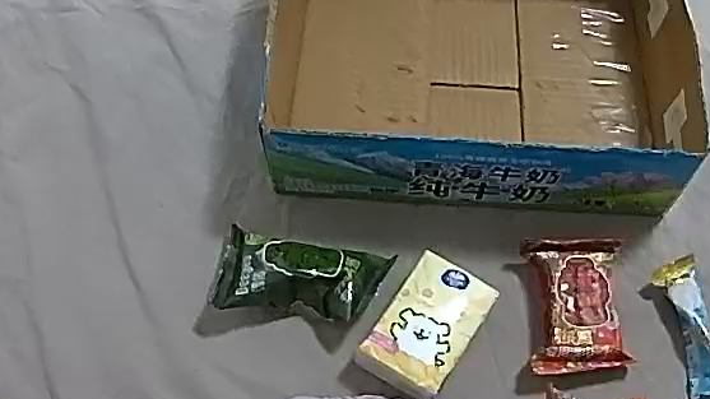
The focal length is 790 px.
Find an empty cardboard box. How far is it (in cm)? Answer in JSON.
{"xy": [479, 50], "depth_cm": 69.8}
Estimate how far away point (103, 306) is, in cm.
57.3
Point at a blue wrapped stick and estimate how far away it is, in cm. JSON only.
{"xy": [692, 342], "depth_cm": 55.0}
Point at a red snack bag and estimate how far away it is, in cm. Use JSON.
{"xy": [576, 305], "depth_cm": 55.0}
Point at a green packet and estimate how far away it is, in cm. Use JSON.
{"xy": [289, 277], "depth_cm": 55.5}
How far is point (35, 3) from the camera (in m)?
0.74
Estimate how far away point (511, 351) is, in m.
0.56
